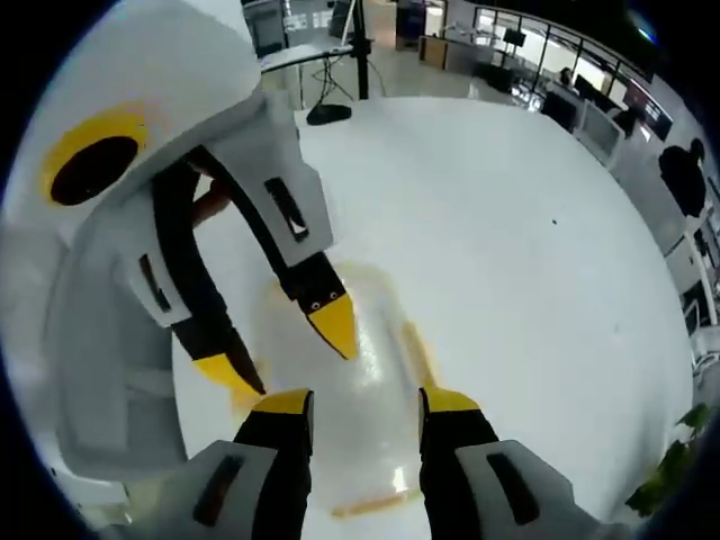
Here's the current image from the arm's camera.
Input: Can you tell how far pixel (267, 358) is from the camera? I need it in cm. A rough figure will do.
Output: 21 centimetres
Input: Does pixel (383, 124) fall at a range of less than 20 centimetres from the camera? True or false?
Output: false
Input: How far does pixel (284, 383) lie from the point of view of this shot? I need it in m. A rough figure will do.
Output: 0.20 metres
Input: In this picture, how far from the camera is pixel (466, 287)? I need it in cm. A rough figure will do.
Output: 24 centimetres
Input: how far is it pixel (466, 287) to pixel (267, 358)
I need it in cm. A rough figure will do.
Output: 22 centimetres
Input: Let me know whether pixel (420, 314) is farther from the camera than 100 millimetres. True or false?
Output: true
